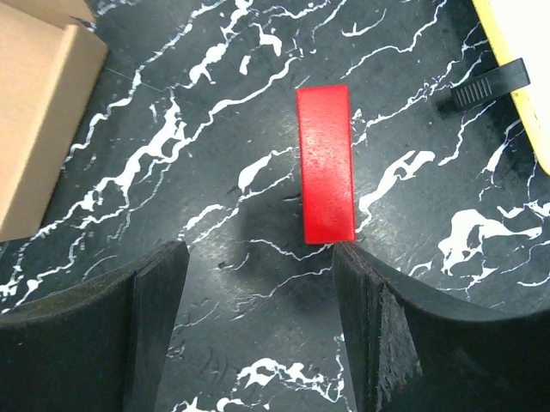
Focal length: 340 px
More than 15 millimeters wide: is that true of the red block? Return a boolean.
True
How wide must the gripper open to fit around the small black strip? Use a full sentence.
Width-wise, the small black strip comes in at 12 millimeters.
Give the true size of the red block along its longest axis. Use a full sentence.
From one end to the other, the red block is roughly 86 millimeters.
